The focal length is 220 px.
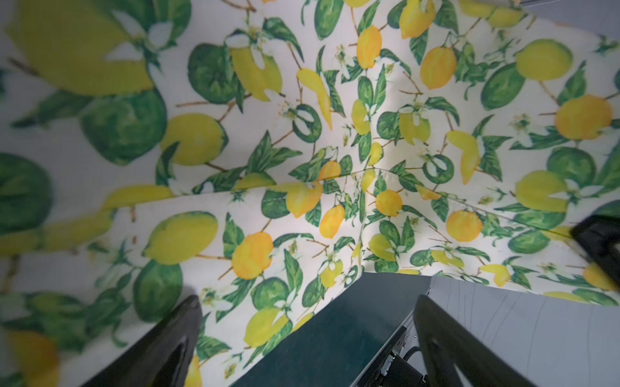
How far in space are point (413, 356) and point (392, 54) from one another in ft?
2.032

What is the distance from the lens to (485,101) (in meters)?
0.133

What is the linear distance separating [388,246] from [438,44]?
142mm

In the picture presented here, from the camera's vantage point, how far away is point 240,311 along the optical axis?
11.0 cm

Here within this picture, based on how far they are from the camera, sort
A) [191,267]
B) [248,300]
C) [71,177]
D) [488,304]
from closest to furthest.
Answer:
[71,177] → [191,267] → [248,300] → [488,304]

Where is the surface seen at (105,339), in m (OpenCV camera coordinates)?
(-0.067, 0.047, 0.072)

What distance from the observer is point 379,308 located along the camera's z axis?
31.9 centimetres

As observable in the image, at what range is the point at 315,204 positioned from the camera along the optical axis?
134mm

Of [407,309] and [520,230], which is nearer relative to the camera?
[520,230]

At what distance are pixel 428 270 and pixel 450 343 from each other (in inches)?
4.41

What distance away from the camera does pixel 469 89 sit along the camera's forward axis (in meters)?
0.137

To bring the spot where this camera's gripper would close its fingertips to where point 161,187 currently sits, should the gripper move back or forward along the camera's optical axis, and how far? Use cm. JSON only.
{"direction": "back", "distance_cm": 1.7}

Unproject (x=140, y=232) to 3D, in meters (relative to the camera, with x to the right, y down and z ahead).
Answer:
(-0.057, 0.014, 0.074)

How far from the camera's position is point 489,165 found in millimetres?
140

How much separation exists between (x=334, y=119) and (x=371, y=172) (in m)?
0.066

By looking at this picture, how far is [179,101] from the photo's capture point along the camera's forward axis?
74mm

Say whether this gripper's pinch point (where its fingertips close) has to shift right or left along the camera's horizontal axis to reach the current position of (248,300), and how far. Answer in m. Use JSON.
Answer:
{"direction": "left", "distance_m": 0.030}

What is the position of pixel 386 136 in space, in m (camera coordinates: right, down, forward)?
(0.062, -0.039, 0.172)

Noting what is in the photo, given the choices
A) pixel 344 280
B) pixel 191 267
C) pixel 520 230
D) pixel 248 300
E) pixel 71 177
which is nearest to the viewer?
pixel 71 177

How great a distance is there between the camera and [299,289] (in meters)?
0.139

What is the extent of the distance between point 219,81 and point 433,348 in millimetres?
125

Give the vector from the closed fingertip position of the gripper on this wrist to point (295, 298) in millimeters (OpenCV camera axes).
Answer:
(-7, 14, 44)

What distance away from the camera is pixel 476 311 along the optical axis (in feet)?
1.845

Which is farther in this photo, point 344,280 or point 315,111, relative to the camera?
point 344,280

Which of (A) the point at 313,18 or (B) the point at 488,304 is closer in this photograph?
(A) the point at 313,18

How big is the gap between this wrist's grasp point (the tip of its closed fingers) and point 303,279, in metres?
0.046

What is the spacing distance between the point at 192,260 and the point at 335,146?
0.095m
